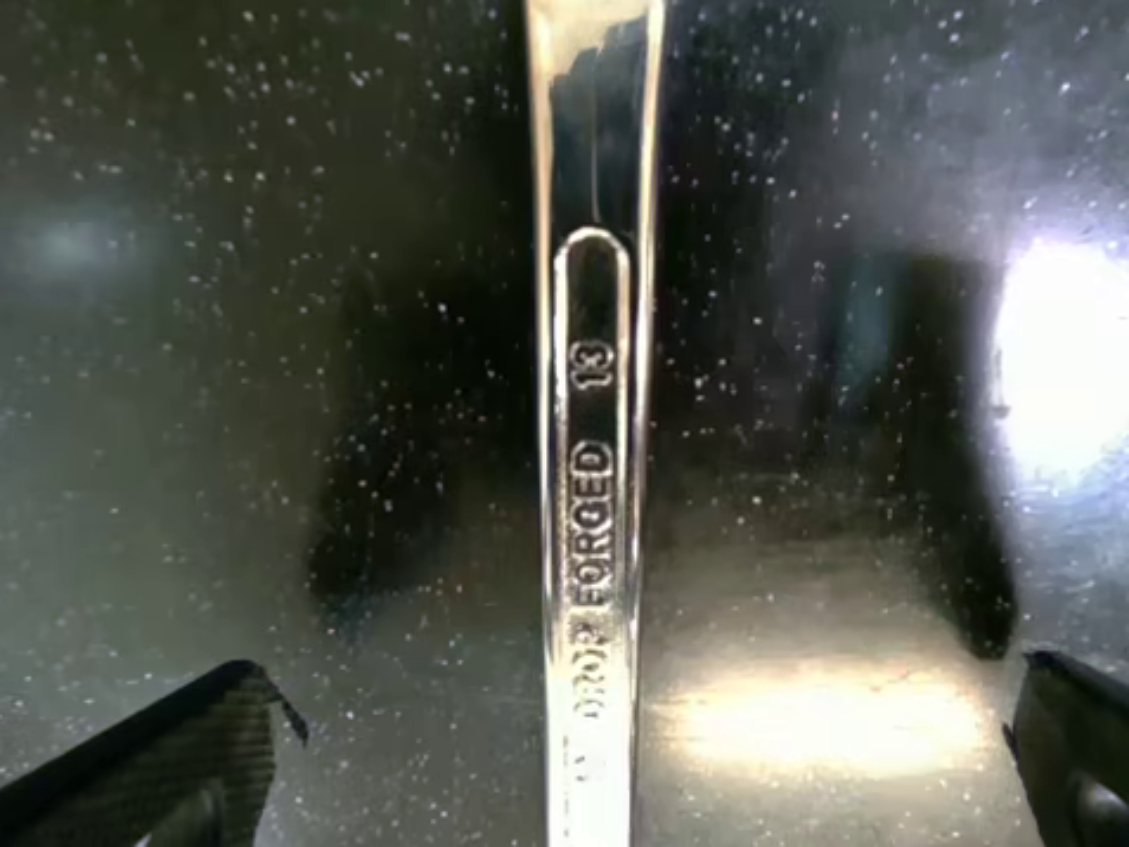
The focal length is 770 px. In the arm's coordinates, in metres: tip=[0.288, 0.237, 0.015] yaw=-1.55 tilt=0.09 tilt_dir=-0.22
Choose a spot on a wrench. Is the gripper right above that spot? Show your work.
Wrench: pixel (597, 472)
Spot straight below the gripper: (629, 664)
Error right in the image: about -0.003 m
Error up in the image: about 0.029 m
Image right, in the arm's axes = (cos(yaw), sin(yaw)) = (cos(-1.55), sin(-1.55)) = (0.021, -1.000)
Image up, in the arm's axes = (-sin(yaw), cos(yaw)) = (1.000, 0.021)
Move = error right * image right + error up * image up = -0.003 * (0.021, -1.000) + 0.029 * (1.000, 0.021) = (0.029, 0.004) m
Goal = tip + move = (0.288, 0.237) + (0.029, 0.004) = (0.317, 0.241) m
Length of the move = sqrt(0.029^2 + 0.004^2) = 0.029 m
Lined up (within 0.02 m)? 0.029 >= 0.02, so no
